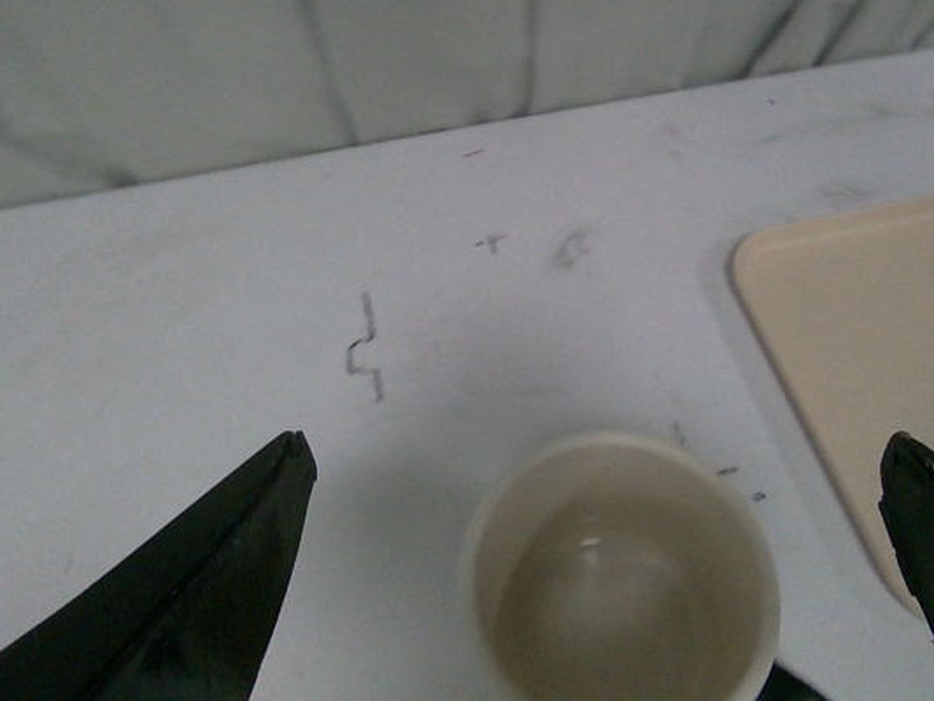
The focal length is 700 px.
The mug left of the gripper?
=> no
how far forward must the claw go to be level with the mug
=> 116 mm
